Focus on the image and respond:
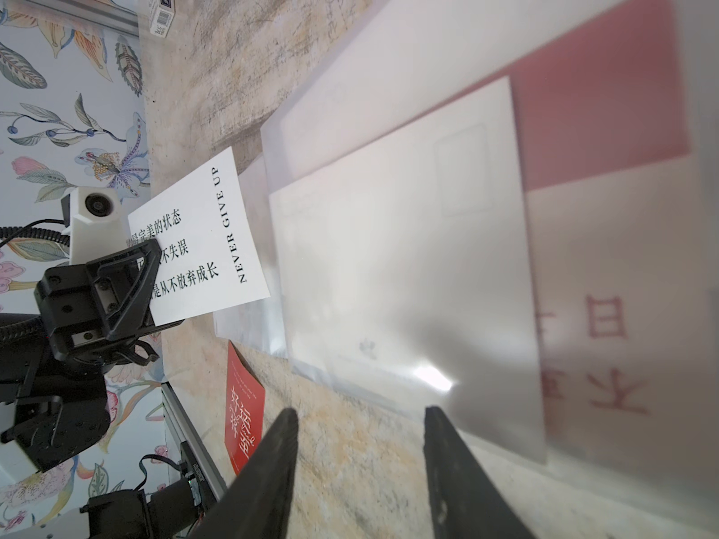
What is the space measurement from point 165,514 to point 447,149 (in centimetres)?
60.0

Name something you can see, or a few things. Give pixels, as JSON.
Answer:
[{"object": "clear pocket", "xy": [406, 262]}]

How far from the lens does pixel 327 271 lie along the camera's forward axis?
14.2 cm

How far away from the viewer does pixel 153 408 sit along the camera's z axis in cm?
72.8

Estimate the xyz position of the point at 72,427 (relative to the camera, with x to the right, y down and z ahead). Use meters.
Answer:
(-0.273, 0.140, 0.291)

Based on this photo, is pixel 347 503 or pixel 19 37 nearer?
pixel 347 503

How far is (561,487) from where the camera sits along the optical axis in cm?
11.0

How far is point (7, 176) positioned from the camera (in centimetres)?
53.2

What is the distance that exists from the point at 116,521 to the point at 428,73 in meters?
0.595

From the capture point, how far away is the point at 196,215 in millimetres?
204

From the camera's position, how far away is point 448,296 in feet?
0.319

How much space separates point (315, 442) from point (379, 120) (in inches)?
8.37

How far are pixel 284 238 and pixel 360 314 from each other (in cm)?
7.2

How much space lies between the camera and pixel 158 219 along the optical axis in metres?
0.227

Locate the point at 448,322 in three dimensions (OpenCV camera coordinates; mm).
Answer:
(29, 16, 99)

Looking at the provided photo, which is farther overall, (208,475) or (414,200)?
(208,475)

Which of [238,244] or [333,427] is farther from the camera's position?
[333,427]

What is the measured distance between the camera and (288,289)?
0.581 ft
